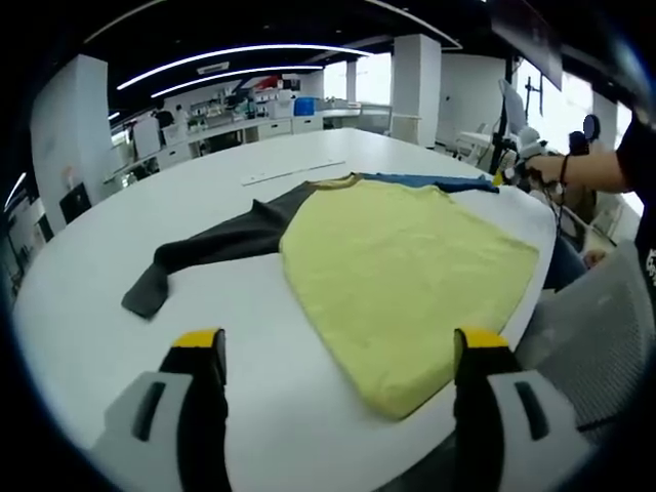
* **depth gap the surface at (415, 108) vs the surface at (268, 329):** 329.9 cm
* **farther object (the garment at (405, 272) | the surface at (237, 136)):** the surface at (237, 136)
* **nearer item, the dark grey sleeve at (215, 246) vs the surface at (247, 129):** the dark grey sleeve at (215, 246)
